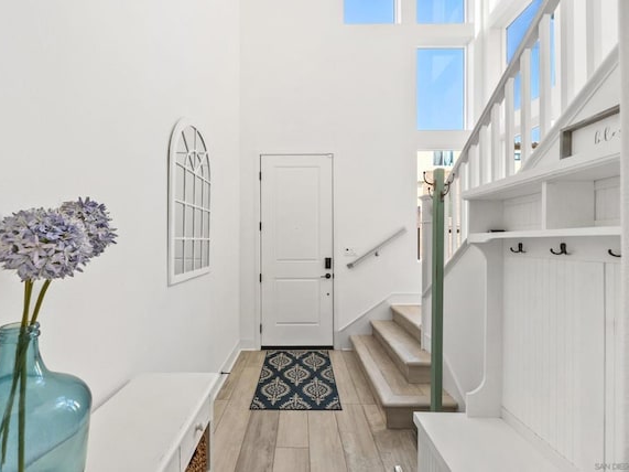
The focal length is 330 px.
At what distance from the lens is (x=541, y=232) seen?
1.11 metres

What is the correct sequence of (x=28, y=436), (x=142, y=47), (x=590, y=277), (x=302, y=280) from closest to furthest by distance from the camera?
1. (x=28, y=436)
2. (x=590, y=277)
3. (x=142, y=47)
4. (x=302, y=280)

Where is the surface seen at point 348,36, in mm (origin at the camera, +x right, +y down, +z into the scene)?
(397, -2360, 3977)

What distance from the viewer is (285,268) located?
396cm

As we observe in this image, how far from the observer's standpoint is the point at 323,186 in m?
3.98

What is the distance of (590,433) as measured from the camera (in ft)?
3.62

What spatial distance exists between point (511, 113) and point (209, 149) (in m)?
2.14

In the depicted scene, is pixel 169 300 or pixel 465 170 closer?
pixel 169 300

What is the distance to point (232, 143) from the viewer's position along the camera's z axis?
11.9ft

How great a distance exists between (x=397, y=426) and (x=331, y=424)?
0.45 m

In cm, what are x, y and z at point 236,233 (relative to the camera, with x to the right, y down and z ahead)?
(-90, -3, 378)

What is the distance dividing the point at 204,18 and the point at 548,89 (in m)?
2.41

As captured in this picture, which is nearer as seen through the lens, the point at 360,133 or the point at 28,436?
the point at 28,436

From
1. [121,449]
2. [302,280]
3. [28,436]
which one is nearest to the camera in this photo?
[28,436]

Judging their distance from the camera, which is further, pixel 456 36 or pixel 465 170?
pixel 456 36

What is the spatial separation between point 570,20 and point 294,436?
8.77 feet

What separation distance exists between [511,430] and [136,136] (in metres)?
2.07

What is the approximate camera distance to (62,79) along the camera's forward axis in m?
1.00

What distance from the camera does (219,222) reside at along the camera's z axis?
121 inches

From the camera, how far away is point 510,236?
1.28m

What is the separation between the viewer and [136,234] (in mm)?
1481

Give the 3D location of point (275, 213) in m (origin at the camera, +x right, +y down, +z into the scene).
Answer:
(-0.47, -0.27, 3.97)

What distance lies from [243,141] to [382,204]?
1815mm
